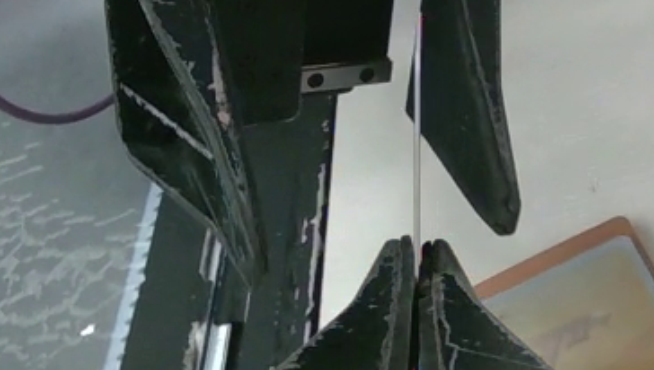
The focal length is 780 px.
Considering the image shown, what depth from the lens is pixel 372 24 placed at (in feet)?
0.91

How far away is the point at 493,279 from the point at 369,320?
25.4 cm

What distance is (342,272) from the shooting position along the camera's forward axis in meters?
0.40

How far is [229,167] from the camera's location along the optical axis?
0.20 metres

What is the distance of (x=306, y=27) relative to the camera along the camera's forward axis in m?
0.27

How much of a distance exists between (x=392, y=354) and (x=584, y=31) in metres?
0.36

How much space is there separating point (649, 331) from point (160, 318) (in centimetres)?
26.1

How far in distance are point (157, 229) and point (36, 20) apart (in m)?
0.36

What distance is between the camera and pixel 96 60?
25.61 inches

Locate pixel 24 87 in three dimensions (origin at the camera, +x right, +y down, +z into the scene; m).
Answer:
(-0.249, -0.082, 0.681)

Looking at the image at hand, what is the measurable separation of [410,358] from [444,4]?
17.3 centimetres

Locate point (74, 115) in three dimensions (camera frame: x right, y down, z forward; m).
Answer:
(-0.181, -0.051, 0.592)

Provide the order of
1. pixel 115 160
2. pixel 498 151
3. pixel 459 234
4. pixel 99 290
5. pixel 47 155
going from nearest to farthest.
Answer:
1. pixel 498 151
2. pixel 459 234
3. pixel 99 290
4. pixel 115 160
5. pixel 47 155

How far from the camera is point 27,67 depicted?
70.3cm

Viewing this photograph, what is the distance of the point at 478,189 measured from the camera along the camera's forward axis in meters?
0.24

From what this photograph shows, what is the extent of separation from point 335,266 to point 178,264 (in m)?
0.10

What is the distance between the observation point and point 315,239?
42.1 cm

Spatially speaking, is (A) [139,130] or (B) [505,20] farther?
(B) [505,20]

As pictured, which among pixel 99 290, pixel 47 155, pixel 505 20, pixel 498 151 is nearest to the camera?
pixel 498 151

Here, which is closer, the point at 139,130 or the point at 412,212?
the point at 139,130

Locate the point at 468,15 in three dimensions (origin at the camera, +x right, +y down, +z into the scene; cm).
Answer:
(4.3, -5.2, 23.2)

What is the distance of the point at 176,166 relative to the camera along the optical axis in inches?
9.31

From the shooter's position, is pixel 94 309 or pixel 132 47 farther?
pixel 94 309
